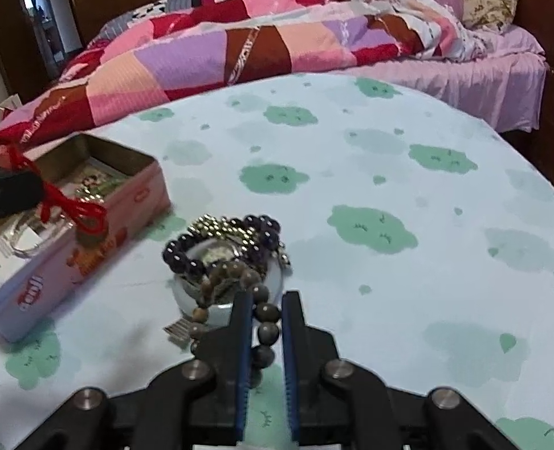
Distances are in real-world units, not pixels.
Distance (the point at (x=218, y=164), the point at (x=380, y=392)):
30.9 cm.
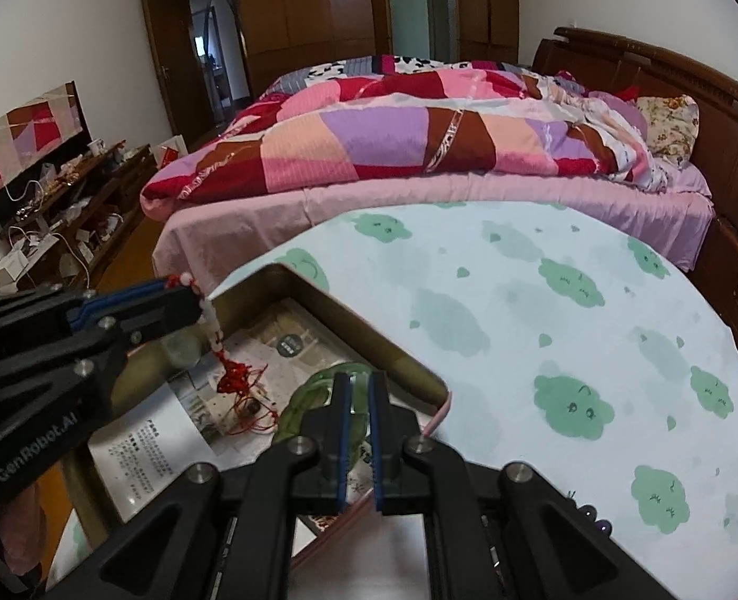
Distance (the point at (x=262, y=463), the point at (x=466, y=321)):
19.4 cm.
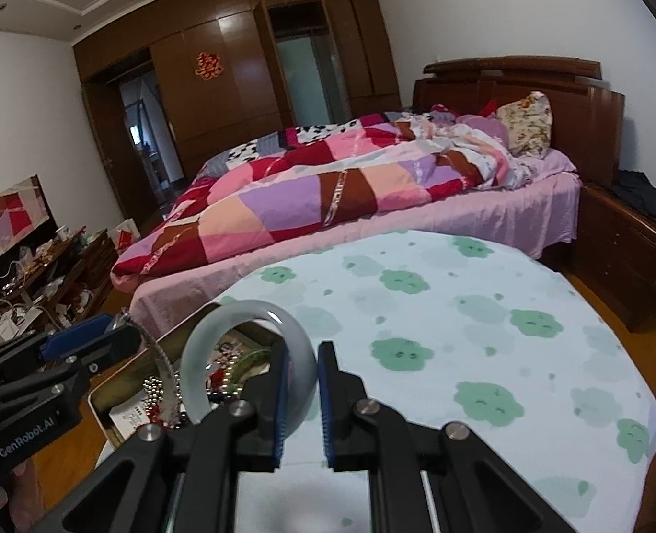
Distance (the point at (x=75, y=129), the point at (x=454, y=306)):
346.4 cm.
